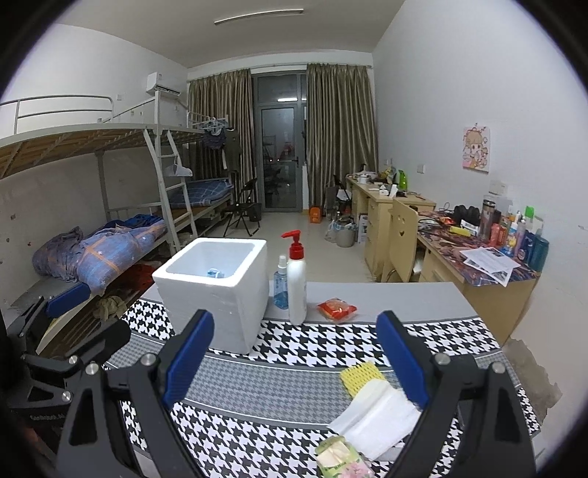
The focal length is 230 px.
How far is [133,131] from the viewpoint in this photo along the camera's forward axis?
1.384m

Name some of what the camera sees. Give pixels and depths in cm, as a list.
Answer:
- white foam sheet (375, 419): 23.9 cm

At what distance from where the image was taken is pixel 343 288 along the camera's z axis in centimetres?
58.8

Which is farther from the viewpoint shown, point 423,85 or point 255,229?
point 255,229

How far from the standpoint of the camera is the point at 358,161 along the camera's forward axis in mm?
3492

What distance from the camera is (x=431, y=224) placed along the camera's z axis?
1059mm

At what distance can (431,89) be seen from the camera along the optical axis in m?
1.357

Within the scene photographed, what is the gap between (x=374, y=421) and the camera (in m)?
0.236

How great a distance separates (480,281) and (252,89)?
413.6cm

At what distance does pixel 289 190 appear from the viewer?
4001 mm

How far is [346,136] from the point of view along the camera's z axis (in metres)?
3.353

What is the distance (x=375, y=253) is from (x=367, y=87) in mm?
3024

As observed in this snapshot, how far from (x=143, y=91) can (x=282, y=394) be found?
3785 millimetres

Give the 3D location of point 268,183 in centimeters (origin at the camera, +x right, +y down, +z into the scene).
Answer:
(-47.3, -122.8, 398.3)

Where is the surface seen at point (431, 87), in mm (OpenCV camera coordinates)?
(1247, -1483, 1358)

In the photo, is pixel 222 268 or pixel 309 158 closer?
pixel 222 268

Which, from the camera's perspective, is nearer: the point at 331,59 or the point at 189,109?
the point at 331,59

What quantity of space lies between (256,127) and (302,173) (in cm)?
118.9
